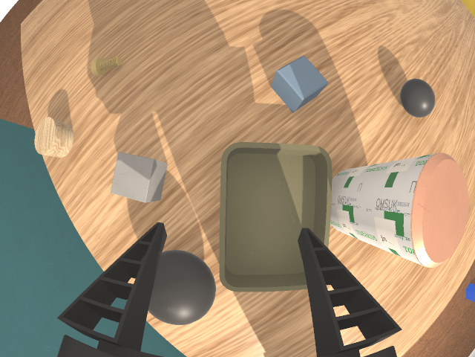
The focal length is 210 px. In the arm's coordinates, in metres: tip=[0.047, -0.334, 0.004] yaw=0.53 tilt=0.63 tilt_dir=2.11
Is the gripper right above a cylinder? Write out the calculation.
Cylinder: at (53, 137)
Spot straight below the gripper: (233, 219)
Gap right in the image: about -0.199 m
Gap up in the image: about 0.074 m
Image right, in the arm's axes = (cos(yaw), sin(yaw)) = (cos(0.53), sin(0.53)) = (0.863, 0.506)
Image up, in the arm's axes = (-sin(yaw), cos(yaw)) = (-0.506, 0.863)
Move = gap right * image right + gap up * image up = -0.199 * (0.863, 0.506) + 0.074 * (-0.506, 0.863) = (-0.209, -0.037) m
New position = tip + move = (0.047, -0.334) + (-0.209, -0.037) = (-0.162, -0.371) m
Length of the move = sqrt((-0.209)^2 + (-0.037)^2) = 0.212 m
Lined up (within 0.02 m)? 0.212 >= 0.02, so no
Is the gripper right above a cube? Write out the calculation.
Cube: at (298, 83)
Spot straight below the gripper: (233, 219)
Gap right in the image: about 0.051 m
Gap up in the image: about 0.119 m
Image right, in the arm's axes = (cos(yaw), sin(yaw)) = (cos(0.53), sin(0.53)) = (0.863, 0.506)
Image up, in the arm's axes = (-sin(yaw), cos(yaw)) = (-0.506, 0.863)
Move = gap right * image right + gap up * image up = 0.051 * (0.863, 0.506) + 0.119 * (-0.506, 0.863) = (-0.016, 0.129) m
New position = tip + move = (0.047, -0.334) + (-0.016, 0.129) = (0.031, -0.205) m
Length of the move = sqrt((-0.016)^2 + 0.129^2) = 0.130 m
Lined up (within 0.02 m)? 0.130 >= 0.02, so no
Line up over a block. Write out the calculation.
Block: at (139, 178)
Spot straight below the gripper: (233, 219)
Gap right in the image: about -0.078 m
Gap up in the image: about 0.034 m
Image right, in the arm's axes = (cos(yaw), sin(yaw)) = (cos(0.53), sin(0.53)) = (0.863, 0.506)
Image up, in the arm's axes = (-sin(yaw), cos(yaw)) = (-0.506, 0.863)
Move = gap right * image right + gap up * image up = -0.078 * (0.863, 0.506) + 0.034 * (-0.506, 0.863) = (-0.085, -0.010) m
New position = tip + move = (0.047, -0.334) + (-0.085, -0.010) = (-0.038, -0.344) m
Length of the move = sqrt((-0.085)^2 + (-0.010)^2) = 0.086 m
Already lined up (within 0.02 m)? 0.086 >= 0.02, so no
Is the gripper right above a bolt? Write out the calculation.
Bolt: at (102, 65)
Spot straight below the gripper: (233, 219)
Gap right in the image: about -0.162 m
Gap up in the image: about 0.165 m
Image right, in the arm's axes = (cos(yaw), sin(yaw)) = (cos(0.53), sin(0.53)) = (0.863, 0.506)
Image up, in the arm's axes = (-sin(yaw), cos(yaw)) = (-0.506, 0.863)
Move = gap right * image right + gap up * image up = -0.162 * (0.863, 0.506) + 0.165 * (-0.506, 0.863) = (-0.223, 0.060) m
New position = tip + move = (0.047, -0.334) + (-0.223, 0.060) = (-0.176, -0.274) m
Length of the move = sqrt((-0.223)^2 + 0.060^2) = 0.231 m
Lined up (within 0.02 m)? 0.231 >= 0.02, so no
